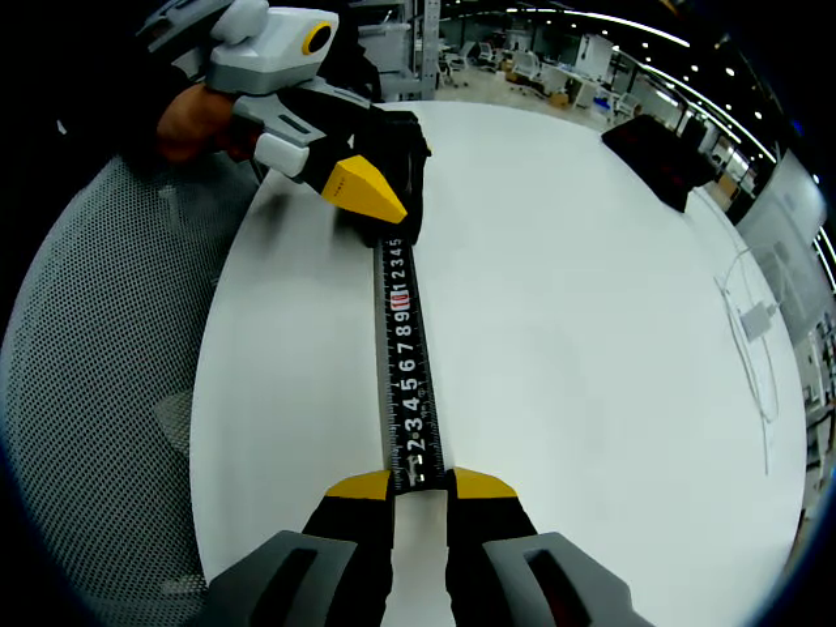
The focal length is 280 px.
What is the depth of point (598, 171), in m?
0.28
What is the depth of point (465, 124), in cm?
31.1
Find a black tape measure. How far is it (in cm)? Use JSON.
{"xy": [416, 460], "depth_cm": 10.9}
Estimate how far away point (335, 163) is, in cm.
13.3
